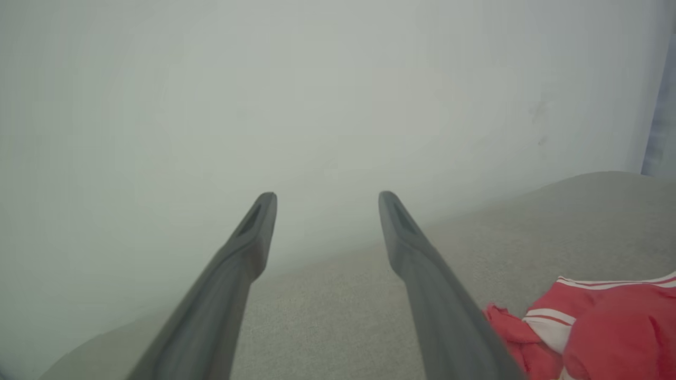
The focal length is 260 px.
Query: Nearer to camera: the spot at (90, 175), or the spot at (599, 126)?
A) the spot at (90, 175)
B) the spot at (599, 126)
Result: A
Query: Nearer to camera: the spot at (369, 61), or the spot at (236, 34)?
A) the spot at (369, 61)
B) the spot at (236, 34)
Result: B
Query: Nearer to camera: the spot at (545, 248), or the spot at (454, 42)?
A) the spot at (454, 42)
B) the spot at (545, 248)
Result: B
Query: how far is the spot at (599, 126) from the spot at (545, 248) in real life
A) 102.4cm
B) 70.1cm
Result: B
Query: Guess how far the spot at (589, 350) is from the lens.
A) 16.1cm
B) 49.5cm
C) 86.8cm
D) 28.2cm
Result: A
